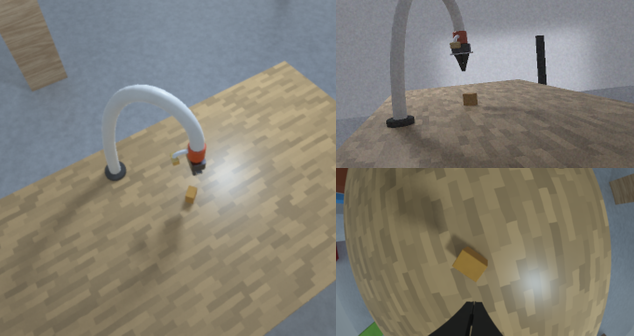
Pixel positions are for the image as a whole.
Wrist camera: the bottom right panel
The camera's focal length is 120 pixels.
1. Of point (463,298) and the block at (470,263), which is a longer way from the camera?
Point (463,298)
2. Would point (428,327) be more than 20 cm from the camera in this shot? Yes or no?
Yes
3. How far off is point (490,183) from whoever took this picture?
22.1 cm
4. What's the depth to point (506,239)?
23.7 cm
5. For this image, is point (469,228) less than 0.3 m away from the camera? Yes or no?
Yes
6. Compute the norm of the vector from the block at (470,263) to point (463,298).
11.1 cm
